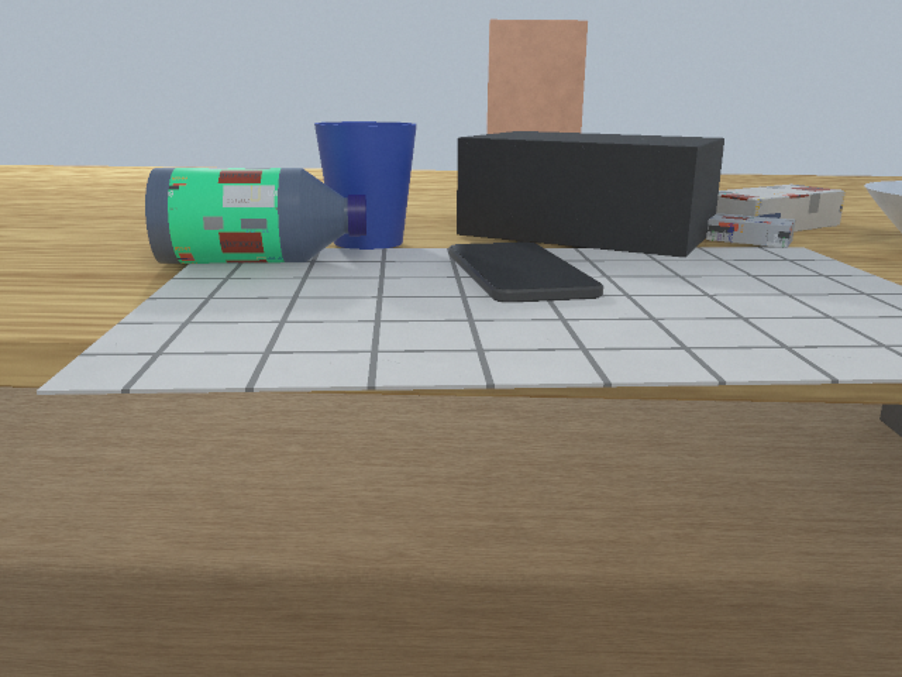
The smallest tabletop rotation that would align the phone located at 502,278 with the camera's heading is 12 degrees.
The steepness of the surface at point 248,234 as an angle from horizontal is 76 degrees.
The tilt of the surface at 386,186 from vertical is 7 degrees.
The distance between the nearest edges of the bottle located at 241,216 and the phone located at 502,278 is 6.4 centimeters.
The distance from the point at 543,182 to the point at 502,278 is 17.4 centimeters.
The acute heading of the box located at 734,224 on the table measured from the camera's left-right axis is 29 degrees.
